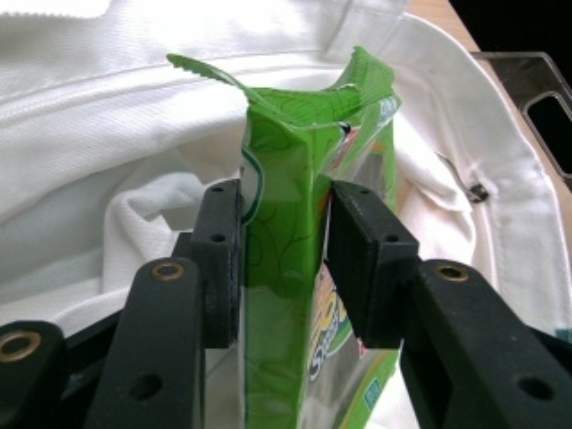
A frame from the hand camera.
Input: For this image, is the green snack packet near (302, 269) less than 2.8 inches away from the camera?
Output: no
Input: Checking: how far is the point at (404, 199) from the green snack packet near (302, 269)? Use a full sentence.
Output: The green snack packet near (302, 269) lies at a distance from the point at (404, 199) of about 5.1 inches.
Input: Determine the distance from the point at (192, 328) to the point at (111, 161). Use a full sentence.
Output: The real-world distance between the point at (192, 328) and the point at (111, 161) is approximately 3.7 inches.
